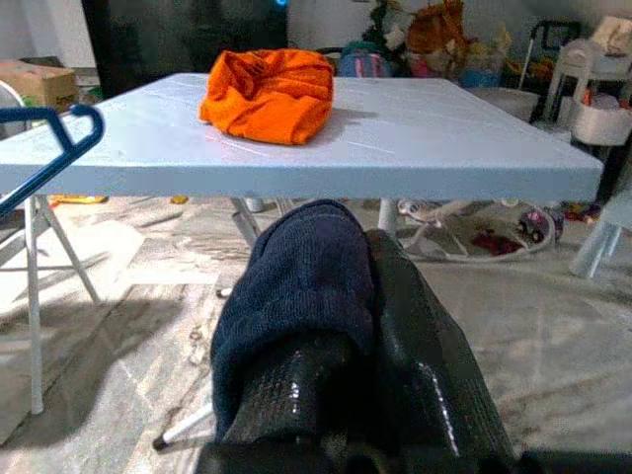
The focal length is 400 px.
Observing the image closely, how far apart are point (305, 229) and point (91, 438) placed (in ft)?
3.655

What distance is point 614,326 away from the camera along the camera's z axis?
1.289 metres

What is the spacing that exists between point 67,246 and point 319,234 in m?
1.299

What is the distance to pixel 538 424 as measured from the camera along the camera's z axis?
0.977 meters

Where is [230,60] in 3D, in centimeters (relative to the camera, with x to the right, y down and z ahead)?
(-12.0, -24.2, 56.3)

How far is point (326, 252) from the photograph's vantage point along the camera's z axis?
0.227ft

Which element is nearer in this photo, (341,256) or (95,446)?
(341,256)

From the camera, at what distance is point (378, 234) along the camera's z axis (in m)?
0.093

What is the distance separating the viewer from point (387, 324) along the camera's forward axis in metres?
0.065

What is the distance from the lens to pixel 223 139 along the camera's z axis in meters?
0.553

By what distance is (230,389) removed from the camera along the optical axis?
62 millimetres

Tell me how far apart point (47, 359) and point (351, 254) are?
1.358m

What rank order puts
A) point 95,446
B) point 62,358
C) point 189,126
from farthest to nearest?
point 62,358, point 95,446, point 189,126

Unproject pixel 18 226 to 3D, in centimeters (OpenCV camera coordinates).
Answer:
(-73.9, -1.5, 99.4)

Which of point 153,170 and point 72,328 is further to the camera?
point 72,328

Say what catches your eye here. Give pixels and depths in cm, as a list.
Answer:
- navy cloth [295,286]: 6.4 cm

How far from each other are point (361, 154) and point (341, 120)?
0.161 metres

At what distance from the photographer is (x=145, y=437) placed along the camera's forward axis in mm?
936
